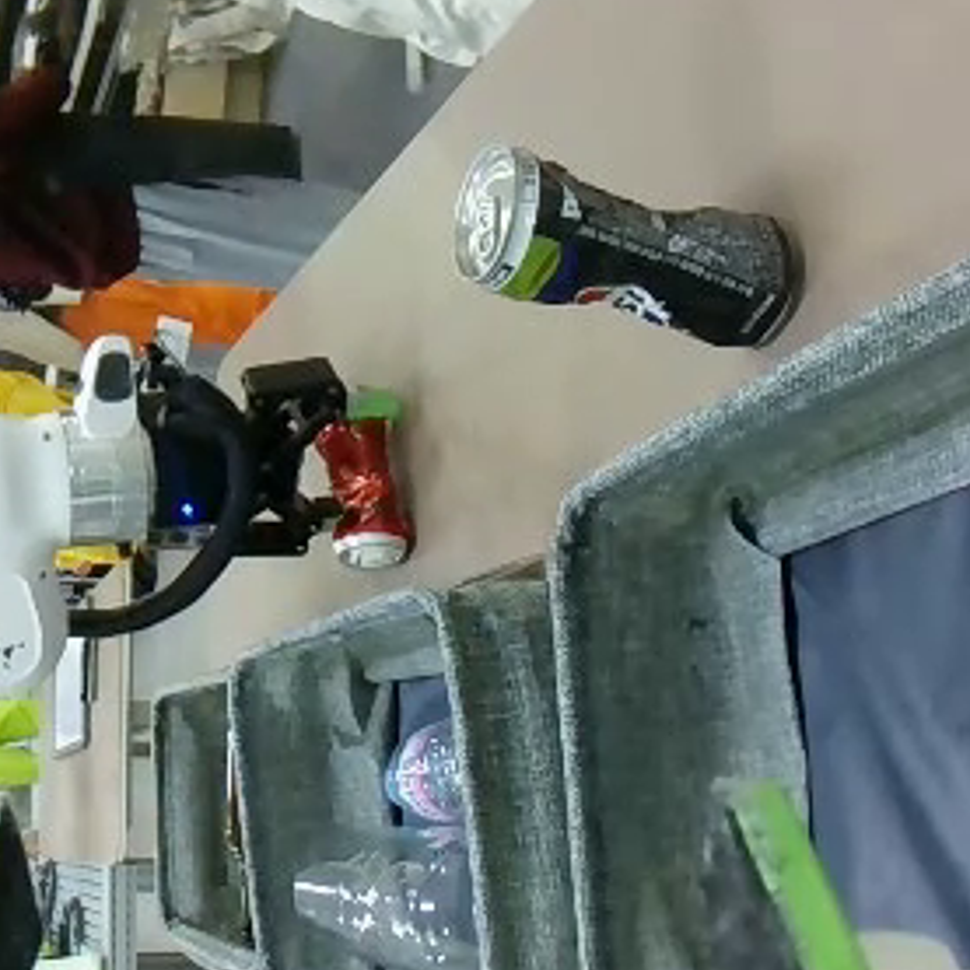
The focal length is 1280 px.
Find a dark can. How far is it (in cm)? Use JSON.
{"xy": [628, 243], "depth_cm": 46.0}
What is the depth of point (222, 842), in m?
1.103
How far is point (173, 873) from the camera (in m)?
1.087
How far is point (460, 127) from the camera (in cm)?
80.2
